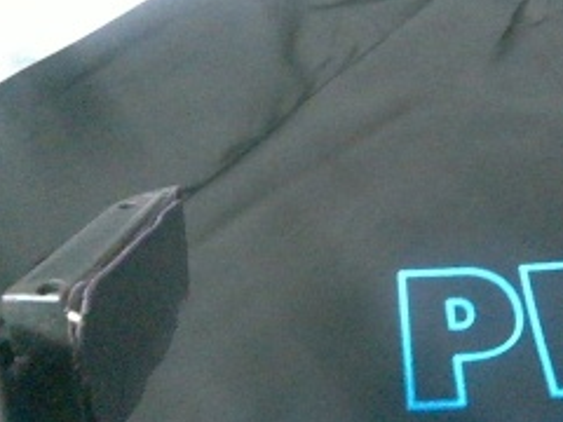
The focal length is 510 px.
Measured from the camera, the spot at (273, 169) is 18.4 cm away.
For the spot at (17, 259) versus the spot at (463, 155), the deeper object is the spot at (17, 259).
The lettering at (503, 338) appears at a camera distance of 12.7 cm.
